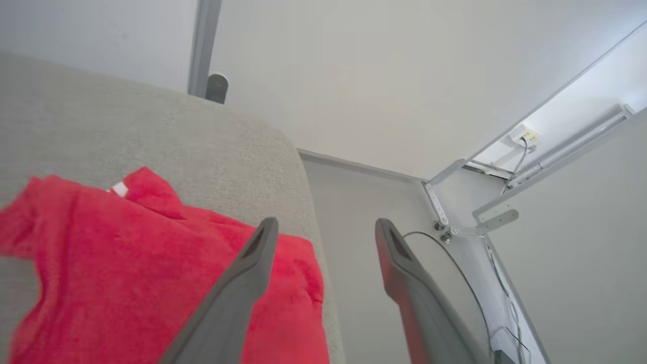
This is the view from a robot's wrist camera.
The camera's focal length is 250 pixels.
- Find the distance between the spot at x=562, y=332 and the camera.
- 56.9 centimeters
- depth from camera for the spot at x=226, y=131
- 35.7 centimeters
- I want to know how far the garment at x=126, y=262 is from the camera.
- 16.7 centimeters
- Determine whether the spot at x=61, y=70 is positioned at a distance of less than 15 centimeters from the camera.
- No
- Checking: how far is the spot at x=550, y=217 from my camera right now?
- 61.8 centimeters
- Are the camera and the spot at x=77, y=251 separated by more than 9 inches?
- No
